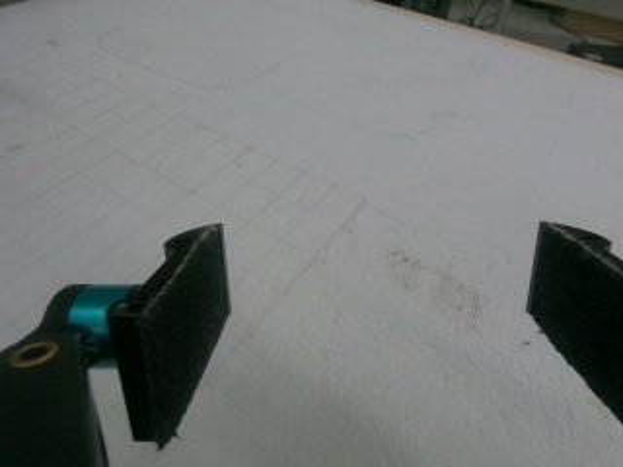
- At what distance from the camera does the spot at (322, 347) appear?
- 16.4 centimetres
- Work out whether the spot at (232, 47) or the spot at (263, 395) is the more distant one.
- The spot at (232, 47)
- How far away does the spot at (507, 390) sit from the point where this was shot?
- 15.4 centimetres
